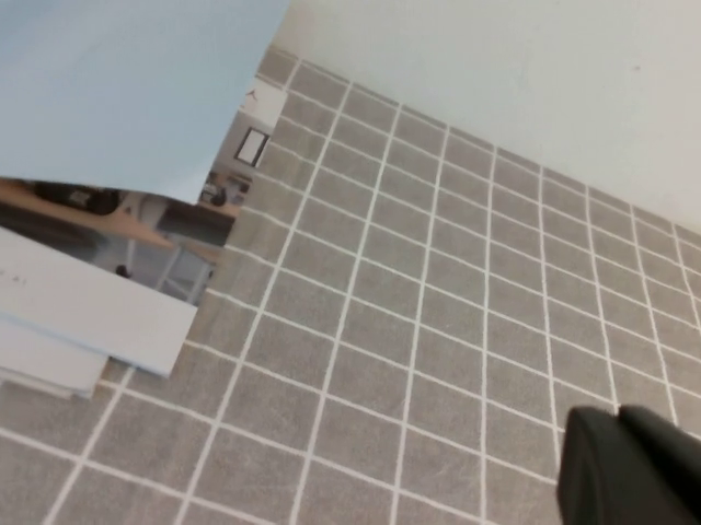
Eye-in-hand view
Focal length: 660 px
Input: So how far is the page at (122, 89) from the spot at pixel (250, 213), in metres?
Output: 0.115
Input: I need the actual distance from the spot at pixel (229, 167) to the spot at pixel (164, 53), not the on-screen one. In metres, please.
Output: 0.090
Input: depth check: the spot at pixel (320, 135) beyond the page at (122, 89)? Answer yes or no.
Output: yes
